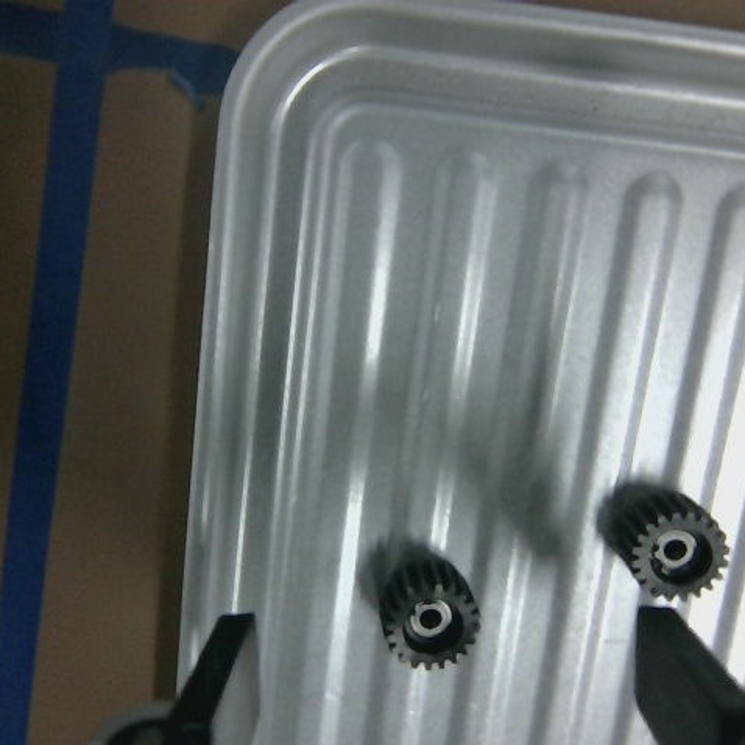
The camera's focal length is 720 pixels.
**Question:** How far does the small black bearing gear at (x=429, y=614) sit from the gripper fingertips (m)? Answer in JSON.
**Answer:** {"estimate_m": 0.006}

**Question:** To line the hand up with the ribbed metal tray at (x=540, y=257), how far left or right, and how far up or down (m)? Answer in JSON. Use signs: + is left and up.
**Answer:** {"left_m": -0.020, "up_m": 0.084}

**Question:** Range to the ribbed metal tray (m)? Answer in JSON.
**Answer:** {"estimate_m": 0.155}

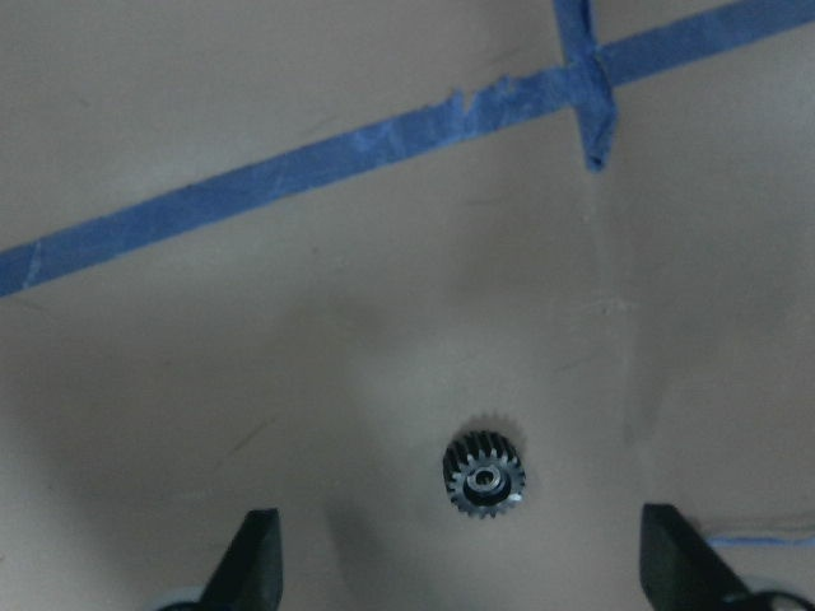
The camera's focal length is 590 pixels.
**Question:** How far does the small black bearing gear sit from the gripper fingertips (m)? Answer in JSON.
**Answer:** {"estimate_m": 0.014}

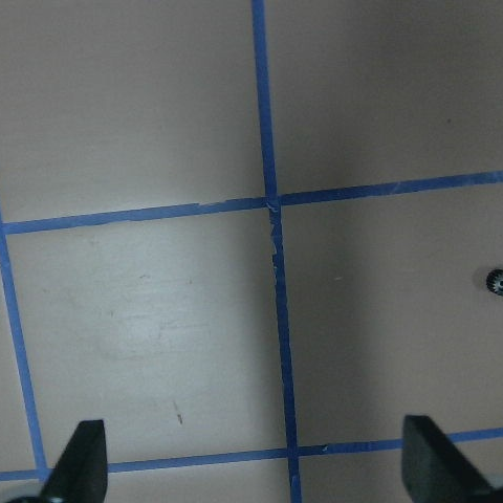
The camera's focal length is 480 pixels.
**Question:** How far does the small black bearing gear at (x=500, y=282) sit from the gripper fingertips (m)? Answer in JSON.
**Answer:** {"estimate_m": 0.353}

